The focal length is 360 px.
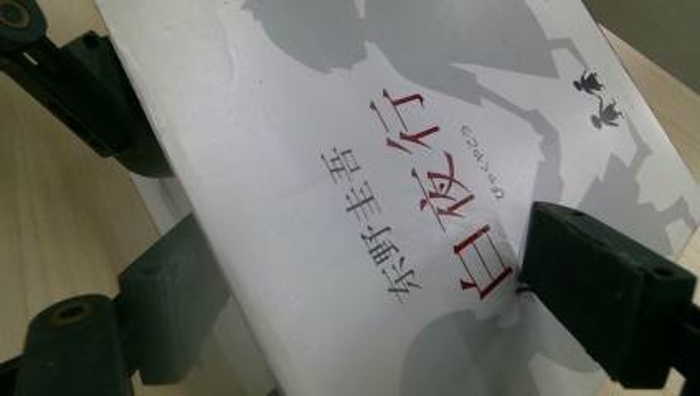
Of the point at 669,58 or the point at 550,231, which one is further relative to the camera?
the point at 669,58

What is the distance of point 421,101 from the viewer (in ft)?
0.288

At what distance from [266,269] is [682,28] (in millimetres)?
1486

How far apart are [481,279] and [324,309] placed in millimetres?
40

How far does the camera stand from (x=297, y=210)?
0.224 feet

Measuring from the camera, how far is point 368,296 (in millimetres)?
71

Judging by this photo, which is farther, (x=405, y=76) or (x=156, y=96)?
(x=405, y=76)

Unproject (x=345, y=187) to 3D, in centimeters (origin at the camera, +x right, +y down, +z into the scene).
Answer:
(-0.1, -0.2, 7.4)

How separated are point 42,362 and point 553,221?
0.092 m

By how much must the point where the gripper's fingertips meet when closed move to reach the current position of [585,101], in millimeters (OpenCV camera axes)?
(71, -39, 8)

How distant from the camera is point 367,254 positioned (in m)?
0.073

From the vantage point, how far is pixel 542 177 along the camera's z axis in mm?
100

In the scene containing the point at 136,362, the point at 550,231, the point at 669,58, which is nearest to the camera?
the point at 136,362

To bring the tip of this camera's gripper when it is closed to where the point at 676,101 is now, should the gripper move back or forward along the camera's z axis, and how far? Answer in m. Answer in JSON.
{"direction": "forward", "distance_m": 0.212}

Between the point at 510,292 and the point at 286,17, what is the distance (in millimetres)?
84

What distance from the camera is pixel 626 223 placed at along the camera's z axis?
0.110m

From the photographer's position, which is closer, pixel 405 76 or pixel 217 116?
pixel 217 116

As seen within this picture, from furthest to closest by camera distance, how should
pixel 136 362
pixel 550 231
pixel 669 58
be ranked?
pixel 669 58 → pixel 550 231 → pixel 136 362

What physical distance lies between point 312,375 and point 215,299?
2.8cm

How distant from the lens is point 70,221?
0.408 ft

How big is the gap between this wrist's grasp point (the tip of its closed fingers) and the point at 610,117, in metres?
0.090

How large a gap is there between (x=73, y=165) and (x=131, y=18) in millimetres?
99

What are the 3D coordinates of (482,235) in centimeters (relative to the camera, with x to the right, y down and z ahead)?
(3.2, 0.9, 8.7)

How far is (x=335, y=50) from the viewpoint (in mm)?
81

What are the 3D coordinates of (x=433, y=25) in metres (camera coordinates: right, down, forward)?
(0.022, -0.046, 0.095)

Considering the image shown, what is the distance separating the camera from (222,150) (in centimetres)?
6.5

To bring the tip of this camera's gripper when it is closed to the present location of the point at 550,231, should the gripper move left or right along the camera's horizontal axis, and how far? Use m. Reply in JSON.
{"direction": "right", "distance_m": 0.037}
